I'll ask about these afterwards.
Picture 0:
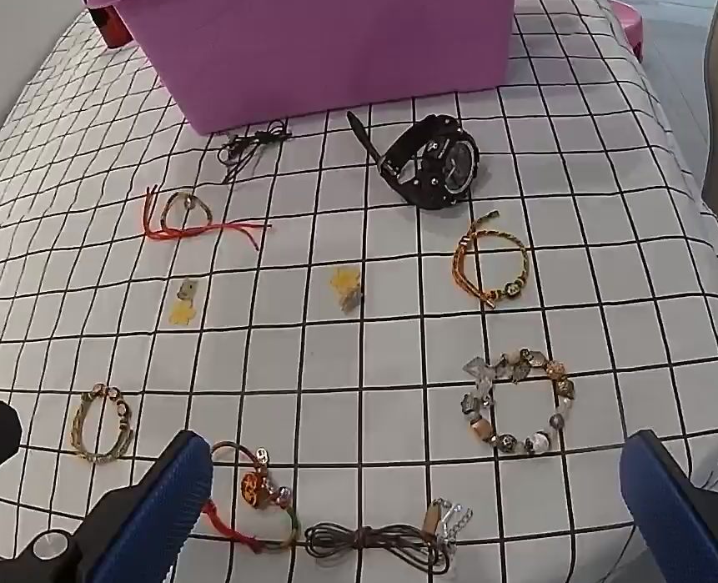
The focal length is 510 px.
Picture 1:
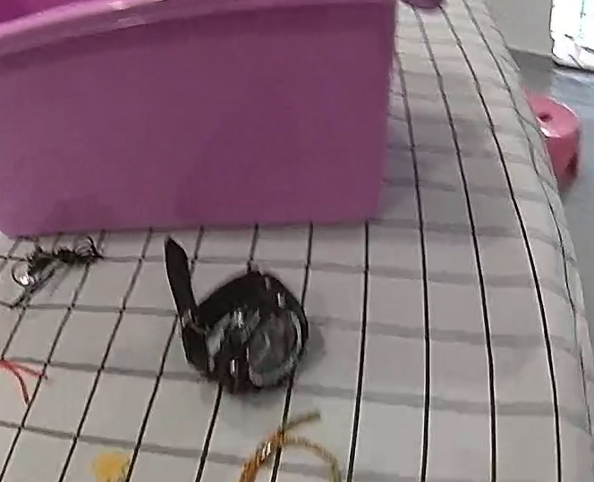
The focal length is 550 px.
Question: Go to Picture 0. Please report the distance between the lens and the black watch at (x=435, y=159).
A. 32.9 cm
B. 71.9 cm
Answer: A

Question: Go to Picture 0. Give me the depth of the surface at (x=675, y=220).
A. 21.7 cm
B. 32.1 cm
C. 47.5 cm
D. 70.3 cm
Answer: B

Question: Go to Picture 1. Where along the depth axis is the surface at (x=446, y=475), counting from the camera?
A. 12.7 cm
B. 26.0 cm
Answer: B

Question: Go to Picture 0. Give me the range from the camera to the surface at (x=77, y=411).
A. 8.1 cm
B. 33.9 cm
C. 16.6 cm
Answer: B

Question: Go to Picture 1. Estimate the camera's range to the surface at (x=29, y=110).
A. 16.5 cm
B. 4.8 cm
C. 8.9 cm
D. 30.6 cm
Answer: D

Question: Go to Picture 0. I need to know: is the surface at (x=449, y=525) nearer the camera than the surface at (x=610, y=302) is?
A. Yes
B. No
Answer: A

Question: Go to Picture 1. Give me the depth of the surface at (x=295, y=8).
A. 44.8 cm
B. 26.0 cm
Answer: B

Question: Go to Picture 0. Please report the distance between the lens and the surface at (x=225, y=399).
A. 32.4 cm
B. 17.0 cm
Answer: A

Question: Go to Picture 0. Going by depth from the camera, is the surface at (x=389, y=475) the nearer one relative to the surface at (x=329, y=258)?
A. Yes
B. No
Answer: A

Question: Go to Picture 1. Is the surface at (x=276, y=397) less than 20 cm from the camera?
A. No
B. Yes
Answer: A

